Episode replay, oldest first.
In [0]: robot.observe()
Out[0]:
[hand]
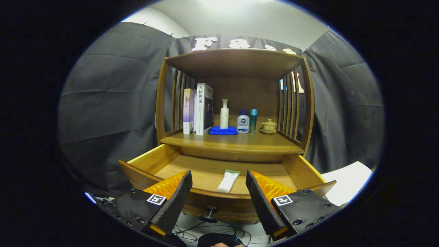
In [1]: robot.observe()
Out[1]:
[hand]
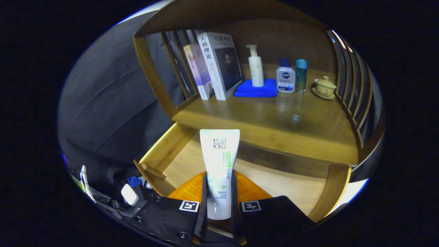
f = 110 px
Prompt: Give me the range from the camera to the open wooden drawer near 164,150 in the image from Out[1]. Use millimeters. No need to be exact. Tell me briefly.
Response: Roughly 305 millimetres.

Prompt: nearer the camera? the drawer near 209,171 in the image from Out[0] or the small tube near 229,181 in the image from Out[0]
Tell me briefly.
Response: The small tube, it seems.

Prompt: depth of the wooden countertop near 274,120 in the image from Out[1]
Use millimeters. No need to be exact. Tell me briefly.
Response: Its depth is about 229 millimetres.

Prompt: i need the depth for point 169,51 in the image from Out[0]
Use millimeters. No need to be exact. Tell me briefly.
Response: Somewhere near 855 millimetres.

